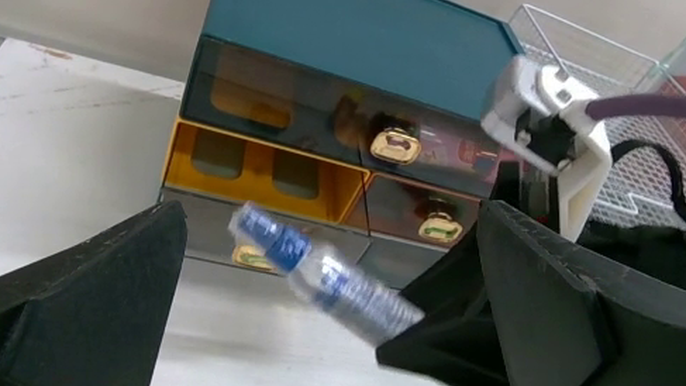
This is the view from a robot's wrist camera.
The distance from the fingertips to the bottle located at (352, 297) is 0.16m.
